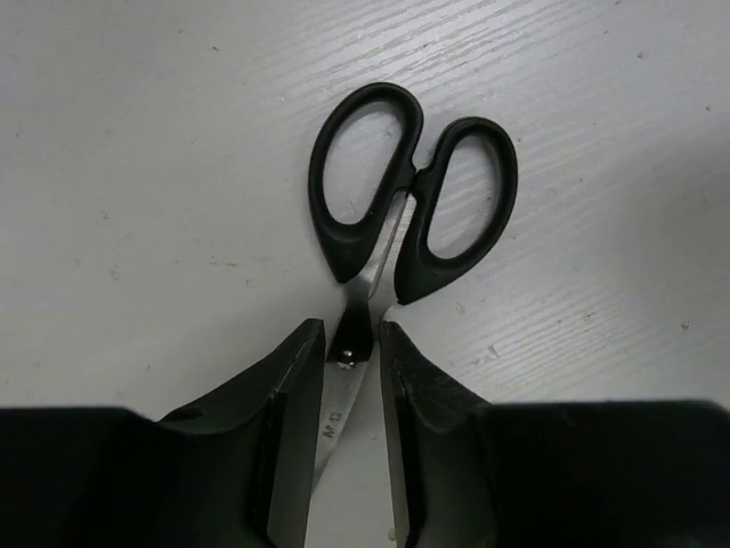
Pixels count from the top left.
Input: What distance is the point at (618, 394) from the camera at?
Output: 0.157 m
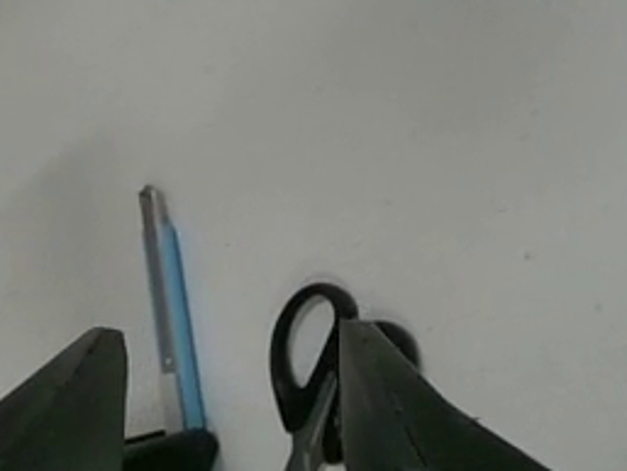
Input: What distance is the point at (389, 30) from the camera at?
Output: 0.347 m
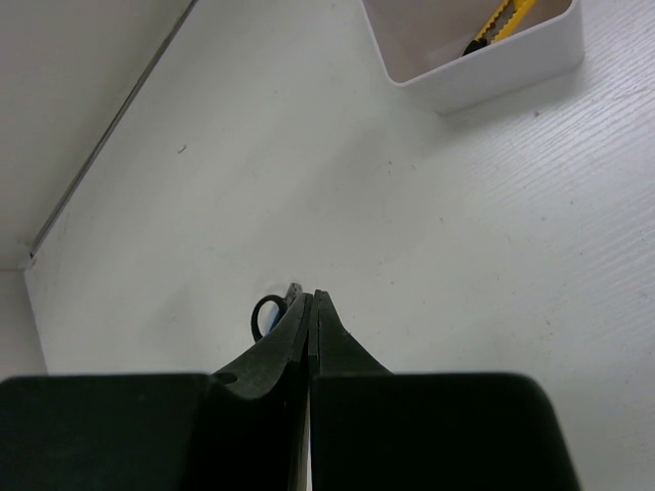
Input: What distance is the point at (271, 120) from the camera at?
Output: 0.373 m
